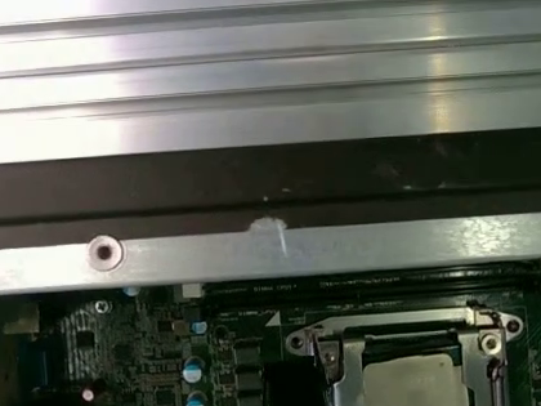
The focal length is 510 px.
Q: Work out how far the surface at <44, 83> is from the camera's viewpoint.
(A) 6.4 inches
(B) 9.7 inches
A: B
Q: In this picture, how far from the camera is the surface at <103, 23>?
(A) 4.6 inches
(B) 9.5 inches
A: B
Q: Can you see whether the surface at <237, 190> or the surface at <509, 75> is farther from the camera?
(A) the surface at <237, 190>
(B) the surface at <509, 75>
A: B
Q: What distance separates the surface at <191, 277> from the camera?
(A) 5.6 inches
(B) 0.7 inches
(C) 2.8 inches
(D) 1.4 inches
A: C
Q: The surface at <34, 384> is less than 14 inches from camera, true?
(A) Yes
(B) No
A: A
